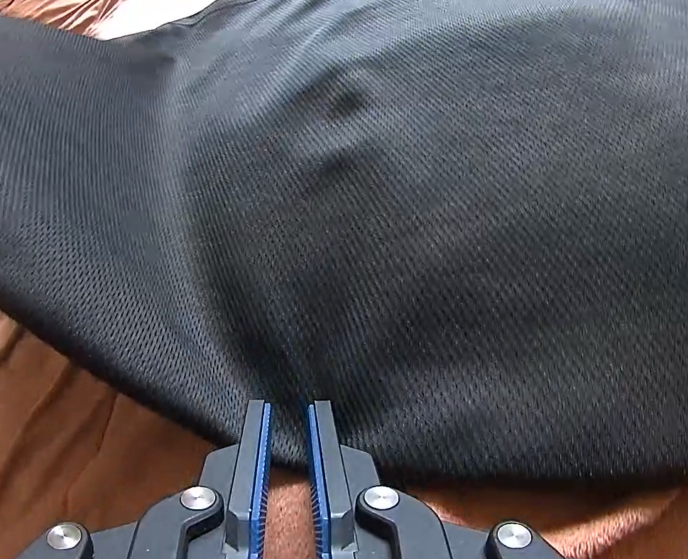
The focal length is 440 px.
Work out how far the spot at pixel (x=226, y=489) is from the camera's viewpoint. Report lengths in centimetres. 7.8 cm
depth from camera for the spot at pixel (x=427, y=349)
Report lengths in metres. 0.118 m
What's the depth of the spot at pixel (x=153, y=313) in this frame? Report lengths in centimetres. 13.2 cm
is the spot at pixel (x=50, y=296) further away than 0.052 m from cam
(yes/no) yes
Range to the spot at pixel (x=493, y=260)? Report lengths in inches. 4.6 in
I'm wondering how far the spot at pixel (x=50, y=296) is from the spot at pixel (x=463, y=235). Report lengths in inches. 4.9 in
